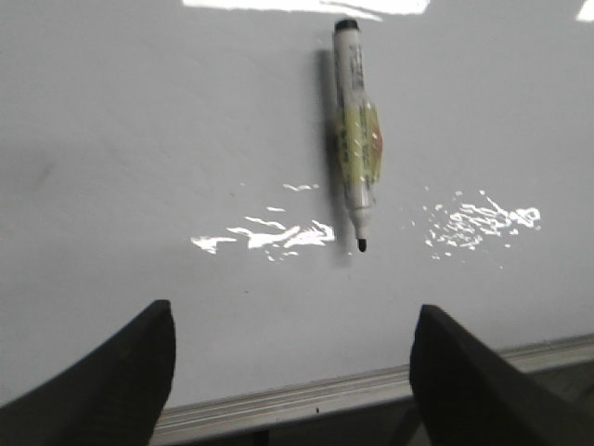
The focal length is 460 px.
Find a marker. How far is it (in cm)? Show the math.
Pixel: (357, 124)
Edges: (344, 19), (369, 219)
Size in the image = √((369 − 344)² + (219 − 19)²) = 202 px
Actual size ≈ 10.8 cm
Distance = focal length × actual size ÷ size in the image = 460 × 10.8 ÷ 202 = 24.6 cm
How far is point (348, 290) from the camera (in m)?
0.27
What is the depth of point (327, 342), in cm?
26.5
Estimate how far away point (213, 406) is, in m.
0.24
